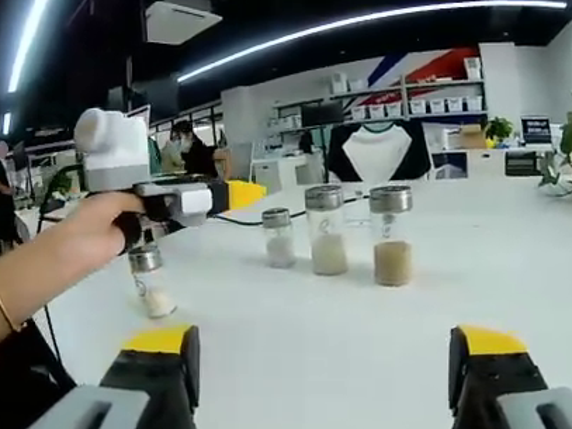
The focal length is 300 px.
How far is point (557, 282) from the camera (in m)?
0.279
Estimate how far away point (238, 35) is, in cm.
378.3
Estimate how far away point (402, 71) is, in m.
4.794
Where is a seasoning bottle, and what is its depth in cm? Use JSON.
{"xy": [276, 220], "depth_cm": 44.6}
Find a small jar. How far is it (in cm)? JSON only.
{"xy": [322, 199], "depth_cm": 39.7}
